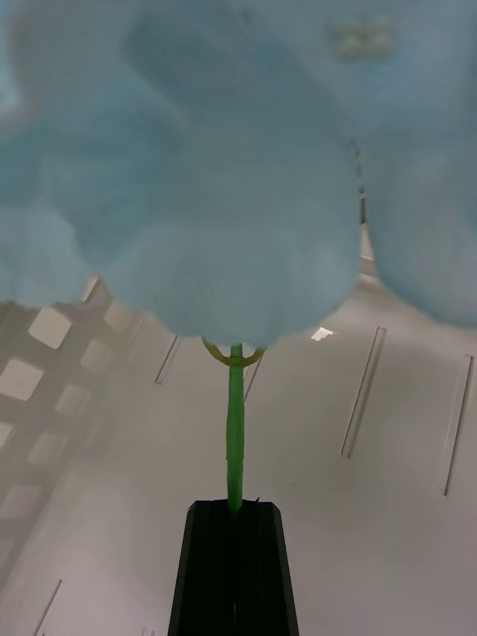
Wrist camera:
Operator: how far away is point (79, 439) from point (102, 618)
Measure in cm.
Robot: 8.4 centimetres
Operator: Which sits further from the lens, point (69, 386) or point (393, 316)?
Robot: Point (393, 316)
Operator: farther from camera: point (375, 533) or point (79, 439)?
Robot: Point (79, 439)
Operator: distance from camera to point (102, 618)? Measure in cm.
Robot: 18.0 centimetres
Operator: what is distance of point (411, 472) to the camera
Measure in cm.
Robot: 19.0 centimetres
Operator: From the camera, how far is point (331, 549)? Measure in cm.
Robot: 18.1 centimetres
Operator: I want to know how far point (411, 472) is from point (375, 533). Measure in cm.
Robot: 3.4 centimetres
